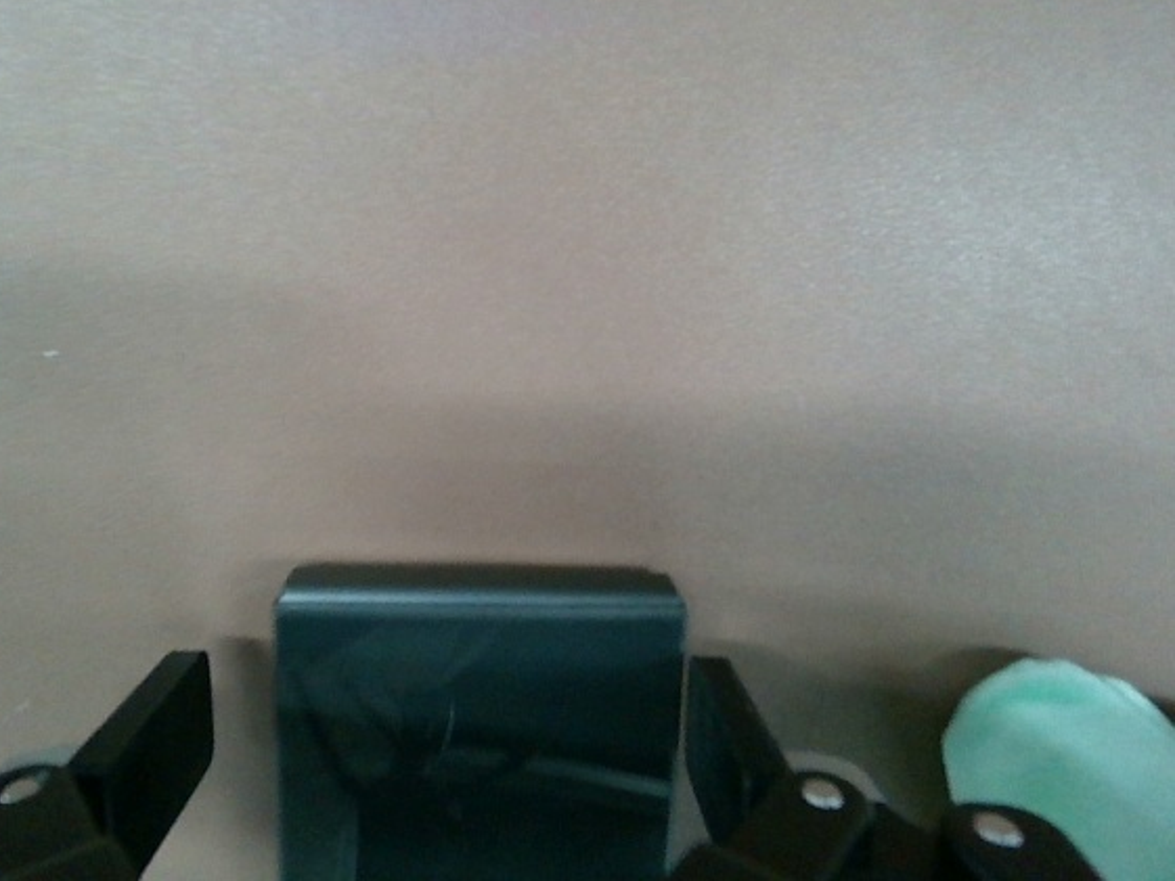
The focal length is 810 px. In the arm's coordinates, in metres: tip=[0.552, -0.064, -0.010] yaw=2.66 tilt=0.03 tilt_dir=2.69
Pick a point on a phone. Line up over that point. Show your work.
Phone: at (478, 714)
Going straight down, the gripper lands at: (456, 676)
Offset right in the image ≈ 0.004 m
Offset up in the image ≈ 0.001 m
Image right, in the arm's axes = (cos(yaw), sin(yaw)) = (cos(2.66), sin(2.66)) = (-0.886, 0.463)
Image up, in the arm's axes = (-sin(yaw), cos(yaw)) = (-0.463, -0.886)
Move = offset right × image right + offset up × image up = 0.004 × (-0.886, 0.463) + 0.001 × (-0.463, -0.886) = (-0.004, 0.001) m
Goal = tip + move = (0.552, -0.064) + (-0.004, 0.001) = (0.548, -0.063) m
Distance to move = √((-0.004)² + 0.001²) = 0.004 m
Lined up before moving (within 0.02 m)? 0.004 < 0.02, so yes
